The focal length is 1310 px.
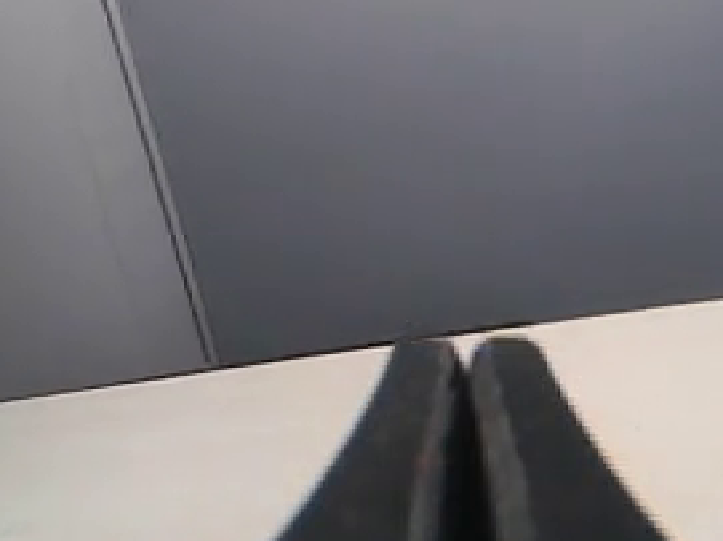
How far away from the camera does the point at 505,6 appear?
39.48 inches

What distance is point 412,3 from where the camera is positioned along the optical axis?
3.313 ft

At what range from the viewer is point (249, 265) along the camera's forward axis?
1.148 m

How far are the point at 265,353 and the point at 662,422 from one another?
53.0 cm

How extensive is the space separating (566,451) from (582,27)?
0.944m

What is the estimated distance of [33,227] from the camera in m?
1.141

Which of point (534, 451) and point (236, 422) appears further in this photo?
point (236, 422)

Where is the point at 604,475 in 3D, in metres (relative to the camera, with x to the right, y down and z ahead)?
(0.016, 0.014, 0.091)

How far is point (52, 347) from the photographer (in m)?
1.202

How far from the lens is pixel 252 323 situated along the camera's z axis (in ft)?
3.872

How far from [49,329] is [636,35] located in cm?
57.1

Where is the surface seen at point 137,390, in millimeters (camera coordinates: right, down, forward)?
(-147, 77, 898)

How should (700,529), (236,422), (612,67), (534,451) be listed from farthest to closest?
(612,67) → (236,422) → (700,529) → (534,451)

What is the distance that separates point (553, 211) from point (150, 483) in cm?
43.9

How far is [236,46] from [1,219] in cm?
26.0

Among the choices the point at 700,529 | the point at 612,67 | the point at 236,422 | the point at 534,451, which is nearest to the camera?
the point at 534,451

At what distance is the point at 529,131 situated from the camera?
1055 millimetres

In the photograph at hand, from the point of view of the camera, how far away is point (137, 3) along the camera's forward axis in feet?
3.392

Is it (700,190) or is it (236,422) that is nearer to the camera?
(236,422)

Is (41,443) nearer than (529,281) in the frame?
Yes

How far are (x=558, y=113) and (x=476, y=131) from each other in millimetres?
69

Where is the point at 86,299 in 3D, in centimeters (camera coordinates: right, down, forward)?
(-23.7, 2.3, 117.5)

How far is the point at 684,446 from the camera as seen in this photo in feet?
2.331
